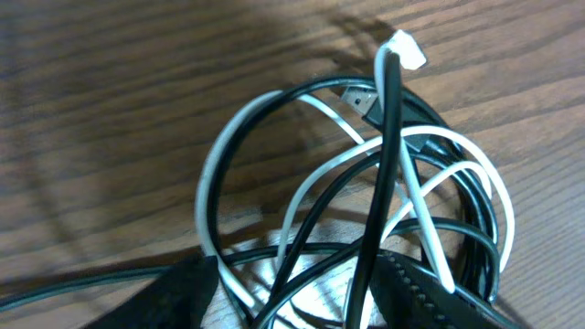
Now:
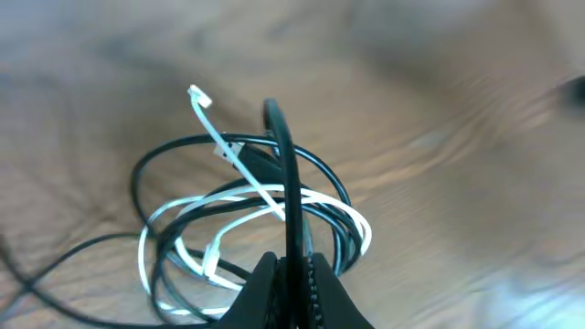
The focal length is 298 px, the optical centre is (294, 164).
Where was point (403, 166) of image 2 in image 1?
out of view
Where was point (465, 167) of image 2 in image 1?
out of view
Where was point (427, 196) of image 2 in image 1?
out of view
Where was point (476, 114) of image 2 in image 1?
out of view
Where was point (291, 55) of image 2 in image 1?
out of view
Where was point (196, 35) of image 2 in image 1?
out of view
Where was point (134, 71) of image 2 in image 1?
out of view
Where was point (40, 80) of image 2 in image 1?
out of view
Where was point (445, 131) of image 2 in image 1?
out of view
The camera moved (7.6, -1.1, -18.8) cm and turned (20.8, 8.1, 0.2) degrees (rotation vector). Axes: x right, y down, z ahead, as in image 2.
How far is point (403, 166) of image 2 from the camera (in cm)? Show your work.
Same point in image 1: out of view, so can't triangulate
Estimated depth ≈ 41.5 cm
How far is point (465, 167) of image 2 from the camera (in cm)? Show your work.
Same point in image 1: out of view, so can't triangulate
Estimated depth ≈ 45.7 cm
